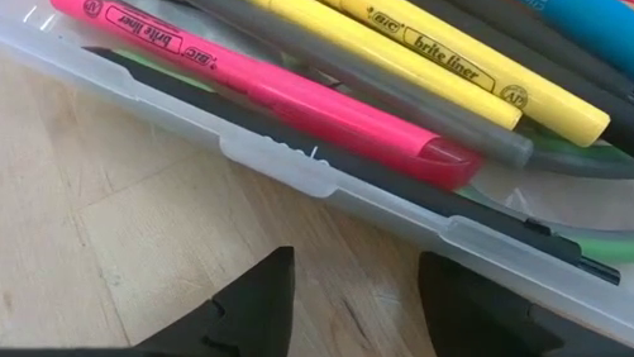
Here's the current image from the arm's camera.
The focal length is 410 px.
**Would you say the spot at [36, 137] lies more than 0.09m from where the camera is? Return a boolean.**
True

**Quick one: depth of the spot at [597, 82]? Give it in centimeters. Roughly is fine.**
9cm

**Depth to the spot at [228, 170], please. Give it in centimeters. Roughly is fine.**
12cm

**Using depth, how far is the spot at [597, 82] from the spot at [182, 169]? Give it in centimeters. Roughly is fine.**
11cm

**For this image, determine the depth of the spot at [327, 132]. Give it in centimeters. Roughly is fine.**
9cm

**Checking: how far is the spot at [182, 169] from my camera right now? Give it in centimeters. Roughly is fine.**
12cm

